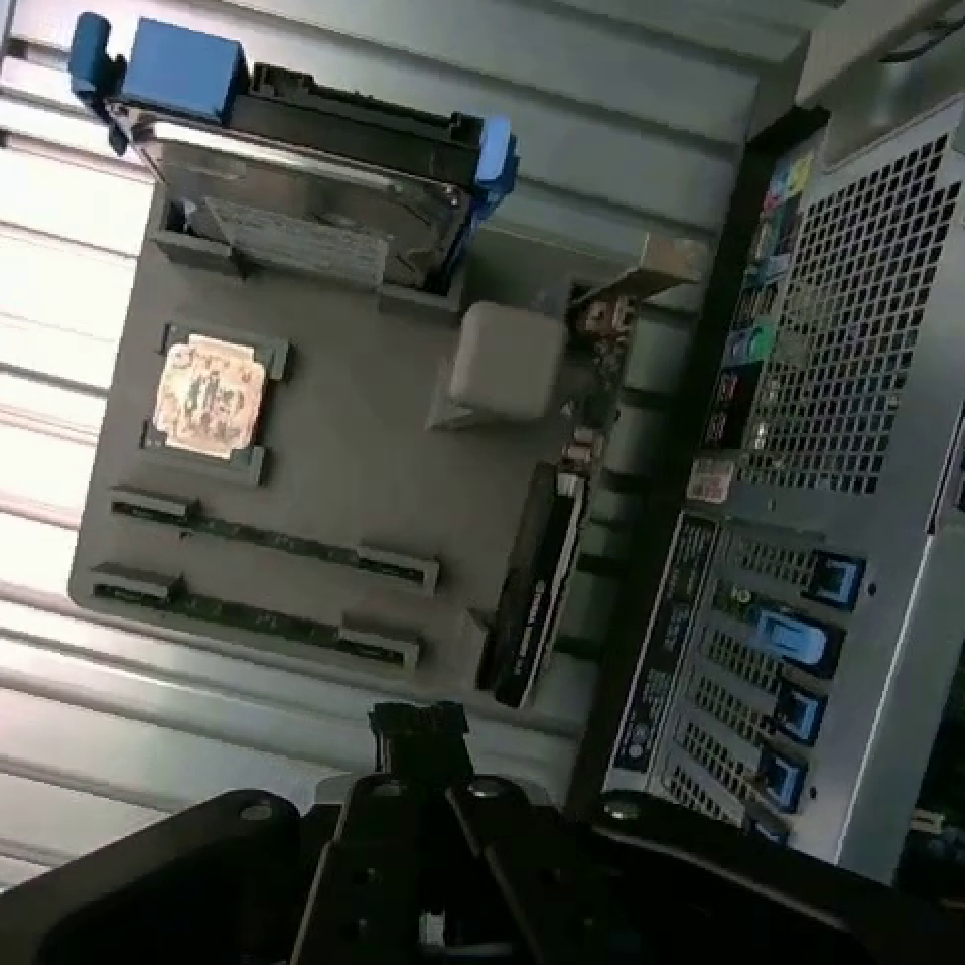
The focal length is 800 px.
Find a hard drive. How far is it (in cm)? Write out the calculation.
Position in the image: (363, 190)
Endpoints: (87, 106), (482, 220)
Size in pixels = sqrt((482 - 87)^2 + (220 - 106)^2) = 411 px
Actual size: about 11.3 cm
Depth = focal length * actual size / size in pixels = 800 * 11.3 / 411 = 22.0 cm
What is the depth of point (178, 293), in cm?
34.9
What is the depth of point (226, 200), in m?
0.250
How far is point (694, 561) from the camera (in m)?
0.352
